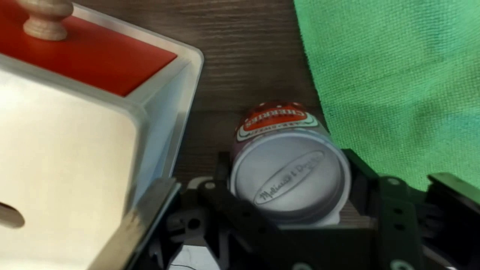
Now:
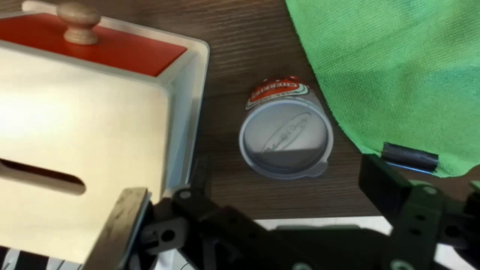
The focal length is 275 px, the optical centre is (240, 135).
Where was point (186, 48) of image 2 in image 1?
[176, 56]
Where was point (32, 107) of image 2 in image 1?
out of view
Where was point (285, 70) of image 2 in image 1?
[287, 92]
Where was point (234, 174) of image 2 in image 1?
hidden
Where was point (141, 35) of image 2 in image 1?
[125, 33]
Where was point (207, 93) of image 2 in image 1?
[196, 107]
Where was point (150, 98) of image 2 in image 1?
[115, 123]
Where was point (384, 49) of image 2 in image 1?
[402, 83]
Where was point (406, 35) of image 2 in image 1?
[428, 70]
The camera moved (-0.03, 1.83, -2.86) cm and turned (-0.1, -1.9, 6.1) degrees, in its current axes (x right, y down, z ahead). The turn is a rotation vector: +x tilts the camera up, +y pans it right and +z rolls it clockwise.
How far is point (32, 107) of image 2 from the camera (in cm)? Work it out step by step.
In image 1: out of view, so can't triangulate
Estimated depth ~ 14.4 cm
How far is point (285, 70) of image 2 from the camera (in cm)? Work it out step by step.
In image 1: (287, 92)
Lens distortion: small
Without the rotation = (287, 92) rotated by (0.1, 1.9, -6.1) degrees = (292, 86)
Shift in y = 86 - 70 = 16 px
Pixels from centre = 86 - 135 = -49 px
Depth = (focal length * move down - pixels from centre * move ahead) / shift = (275 * 1.83 - (-49) * (-2.86)) / 16 = (503.25 - 140.14) / 16 = 363.11 / 16 = 22.7 cm
